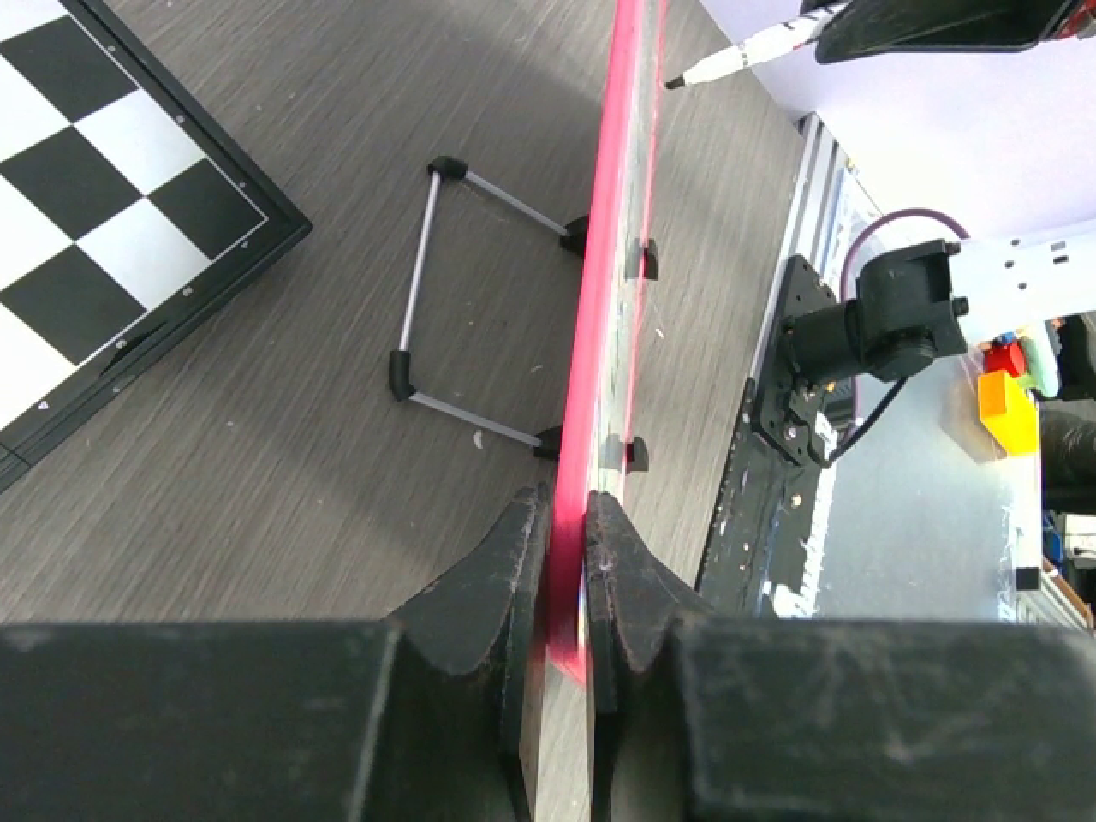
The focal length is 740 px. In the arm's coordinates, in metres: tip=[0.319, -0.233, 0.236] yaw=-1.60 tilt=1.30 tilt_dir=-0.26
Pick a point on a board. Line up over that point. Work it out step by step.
Board: at (586, 420)
Where the gripper would land: (235, 593)
Error right in the image ≈ -0.006 m (measured in the arm's xy plane; from this camera angle, the point appears right of the landing spot)
Error up in the image ≈ 0.013 m
Image right, in the arm's axes = (cos(yaw), sin(yaw)) = (cos(-1.60), sin(-1.60)) = (-0.029, -1.000)
Image up, in the arm's axes = (-sin(yaw), cos(yaw)) = (1.000, -0.029)
Move = error right × image right + error up × image up = -0.006 × (-0.029, -1.000) + 0.013 × (1.000, -0.029) = (0.013, 0.006) m
Target = tip + move = (0.319, -0.233) + (0.013, 0.006) = (0.332, -0.227) m
Length of the move = √(0.013² + 0.006²) = 0.014 m
Lined up before the move (within 0.02 m)? 0.014 < 0.02, so yes
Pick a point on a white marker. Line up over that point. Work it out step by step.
White marker: at (793, 35)
Where the gripper would land: (235, 593)
Error right in the image ≈ 0.097 m
Error up in the image ≈ 0.182 m
Image right, in the arm's axes = (cos(yaw), sin(yaw)) = (cos(-1.60), sin(-1.60)) = (-0.029, -1.000)
Image up, in the arm's axes = (-sin(yaw), cos(yaw)) = (1.000, -0.029)
Move = error right × image right + error up × image up = 0.097 × (-0.029, -1.000) + 0.182 × (1.000, -0.029) = (0.179, -0.102) m
Target = tip + move = (0.319, -0.233) + (0.179, -0.102) = (0.498, -0.335) m
Length of the move = √(0.179² + (-0.102)²) = 0.206 m
Lined up before the move (within 0.02 m)? 0.206 ≥ 0.02, so no
